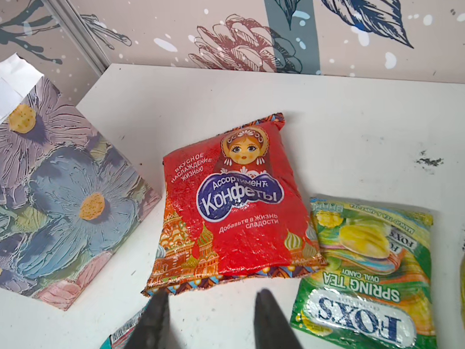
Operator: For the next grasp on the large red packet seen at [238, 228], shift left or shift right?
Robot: right
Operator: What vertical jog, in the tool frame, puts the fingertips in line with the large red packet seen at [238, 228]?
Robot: down 17.4 cm
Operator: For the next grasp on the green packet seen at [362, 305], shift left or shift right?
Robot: right
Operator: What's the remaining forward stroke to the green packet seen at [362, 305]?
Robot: 13.9 cm
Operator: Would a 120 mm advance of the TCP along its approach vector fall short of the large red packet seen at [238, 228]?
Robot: yep
